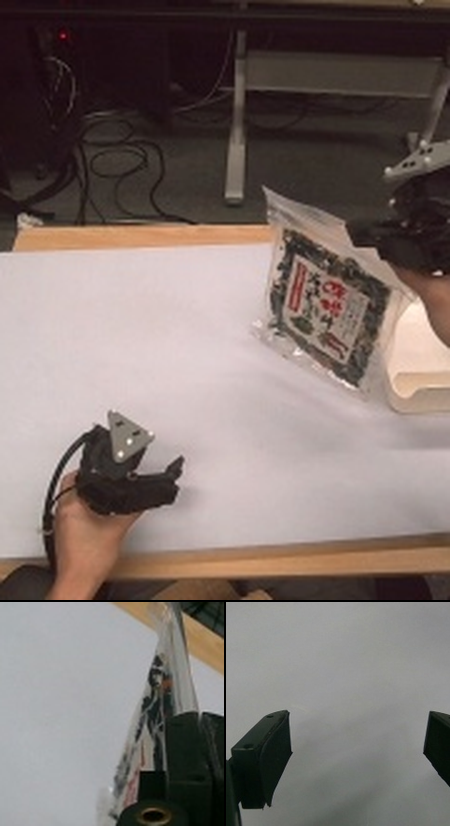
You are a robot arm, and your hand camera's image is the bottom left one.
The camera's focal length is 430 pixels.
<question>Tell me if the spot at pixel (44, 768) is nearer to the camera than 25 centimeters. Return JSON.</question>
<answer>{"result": false}</answer>
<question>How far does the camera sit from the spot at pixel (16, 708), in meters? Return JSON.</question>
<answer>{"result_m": 0.476}</answer>
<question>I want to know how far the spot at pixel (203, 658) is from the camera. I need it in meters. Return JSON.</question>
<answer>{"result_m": 0.551}</answer>
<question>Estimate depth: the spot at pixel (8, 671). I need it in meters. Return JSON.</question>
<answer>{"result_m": 0.506}</answer>
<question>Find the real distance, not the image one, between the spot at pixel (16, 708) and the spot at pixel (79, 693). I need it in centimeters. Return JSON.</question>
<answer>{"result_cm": 7.0}</answer>
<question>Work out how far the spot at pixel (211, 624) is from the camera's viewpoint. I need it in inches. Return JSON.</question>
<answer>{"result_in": 57.6}</answer>
